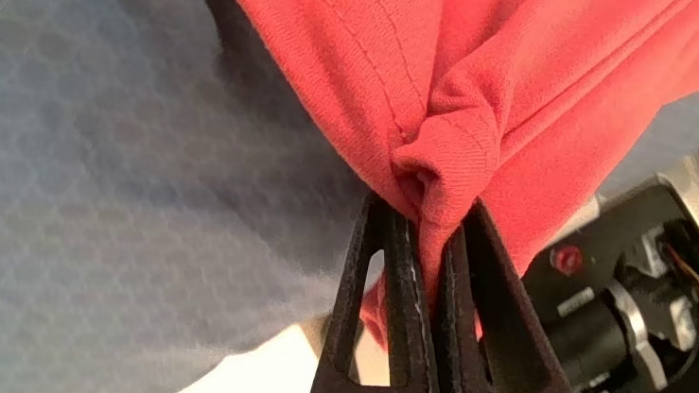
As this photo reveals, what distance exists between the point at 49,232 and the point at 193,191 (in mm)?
34

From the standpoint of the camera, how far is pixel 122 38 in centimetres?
13.4

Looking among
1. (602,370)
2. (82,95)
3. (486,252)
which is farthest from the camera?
(602,370)

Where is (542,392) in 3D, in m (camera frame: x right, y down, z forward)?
(0.026, 0.027, 0.082)

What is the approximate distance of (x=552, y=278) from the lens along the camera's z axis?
22.29 inches

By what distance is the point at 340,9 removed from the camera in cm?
12.4

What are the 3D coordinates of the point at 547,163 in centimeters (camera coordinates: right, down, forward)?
(5.1, -0.8, 15.7)

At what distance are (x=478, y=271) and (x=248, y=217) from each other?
0.229 ft

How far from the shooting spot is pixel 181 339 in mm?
180

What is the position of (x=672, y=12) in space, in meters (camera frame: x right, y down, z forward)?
(0.081, -0.046, 0.153)

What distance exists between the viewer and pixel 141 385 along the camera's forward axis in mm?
192

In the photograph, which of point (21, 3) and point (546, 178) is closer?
point (21, 3)

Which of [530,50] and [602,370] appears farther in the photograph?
[602,370]

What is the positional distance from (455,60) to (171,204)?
0.076 m

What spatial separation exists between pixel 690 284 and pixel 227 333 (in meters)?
0.642

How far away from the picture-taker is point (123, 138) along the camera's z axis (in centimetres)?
14.1

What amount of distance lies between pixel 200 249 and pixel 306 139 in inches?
1.57

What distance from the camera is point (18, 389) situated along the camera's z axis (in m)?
0.169

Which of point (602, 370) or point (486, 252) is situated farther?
point (602, 370)

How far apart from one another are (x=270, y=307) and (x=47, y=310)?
61mm

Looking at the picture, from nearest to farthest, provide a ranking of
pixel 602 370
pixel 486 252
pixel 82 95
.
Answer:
pixel 486 252 → pixel 82 95 → pixel 602 370

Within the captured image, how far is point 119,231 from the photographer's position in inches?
5.92

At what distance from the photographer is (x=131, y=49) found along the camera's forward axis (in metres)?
0.136
